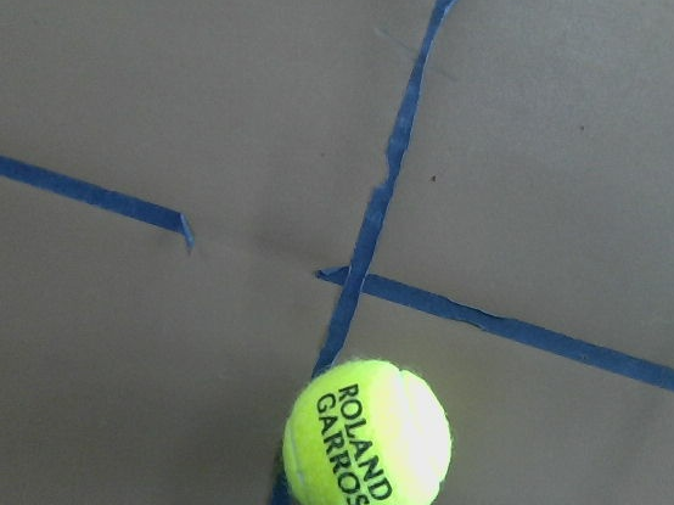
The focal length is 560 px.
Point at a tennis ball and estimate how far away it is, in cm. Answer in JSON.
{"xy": [366, 432], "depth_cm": 20.6}
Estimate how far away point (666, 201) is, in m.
0.266
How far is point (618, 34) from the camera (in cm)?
26.9
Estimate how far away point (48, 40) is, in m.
0.284
